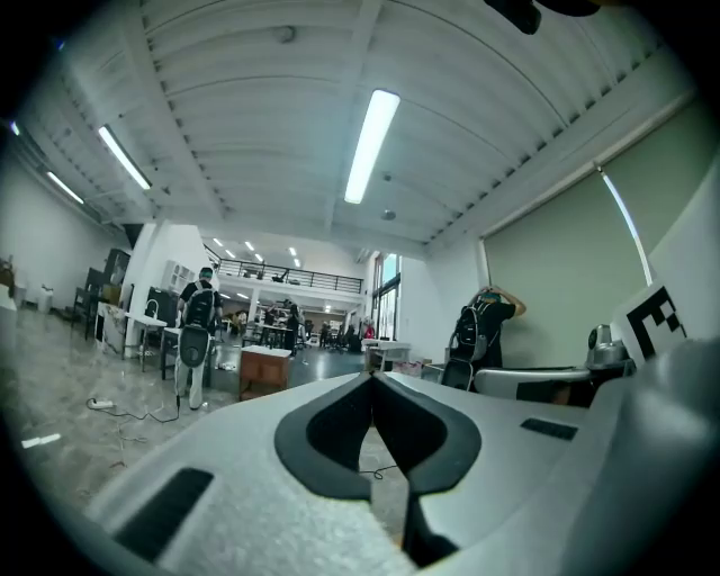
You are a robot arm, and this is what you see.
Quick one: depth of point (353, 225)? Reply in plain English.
The estimated depth of point (353, 225) from the camera is 268 centimetres.
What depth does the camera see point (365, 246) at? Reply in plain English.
The distance between the lens and point (365, 246) is 280 centimetres.
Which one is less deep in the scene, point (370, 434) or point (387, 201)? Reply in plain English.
The nearer to the camera, of point (370, 434) and point (387, 201), is point (370, 434).
